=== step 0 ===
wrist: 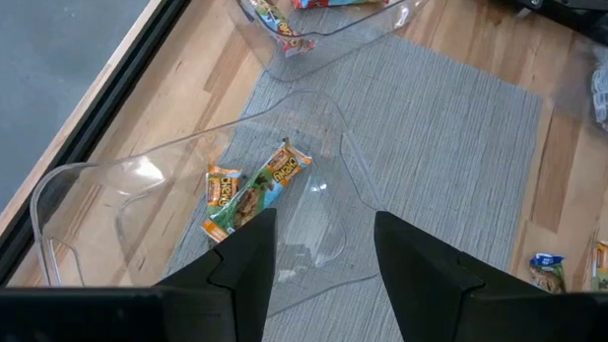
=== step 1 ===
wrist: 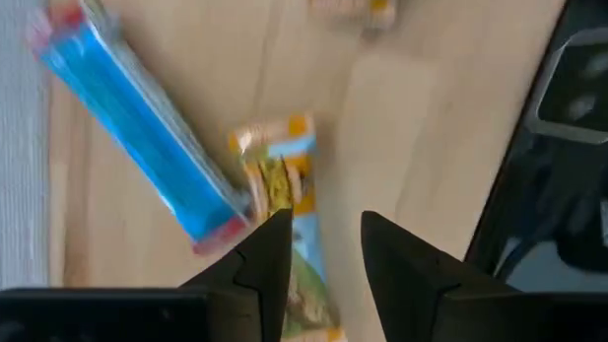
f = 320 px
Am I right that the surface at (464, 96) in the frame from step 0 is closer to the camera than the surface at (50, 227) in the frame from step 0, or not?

no

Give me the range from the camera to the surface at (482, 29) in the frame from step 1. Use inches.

7.7

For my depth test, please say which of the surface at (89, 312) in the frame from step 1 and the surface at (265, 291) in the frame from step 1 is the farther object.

surface at (265, 291) in the frame from step 1

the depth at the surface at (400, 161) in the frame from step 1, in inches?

8.3

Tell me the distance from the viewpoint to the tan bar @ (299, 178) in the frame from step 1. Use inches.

7.5

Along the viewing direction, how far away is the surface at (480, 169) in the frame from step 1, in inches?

8.4

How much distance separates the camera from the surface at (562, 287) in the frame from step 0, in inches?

14.9

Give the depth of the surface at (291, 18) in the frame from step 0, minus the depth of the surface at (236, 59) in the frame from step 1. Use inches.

9.1

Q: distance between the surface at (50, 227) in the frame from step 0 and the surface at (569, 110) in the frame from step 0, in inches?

26.2

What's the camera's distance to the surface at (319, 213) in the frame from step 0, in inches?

14.8

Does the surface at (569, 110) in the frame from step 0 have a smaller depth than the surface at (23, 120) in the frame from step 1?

no

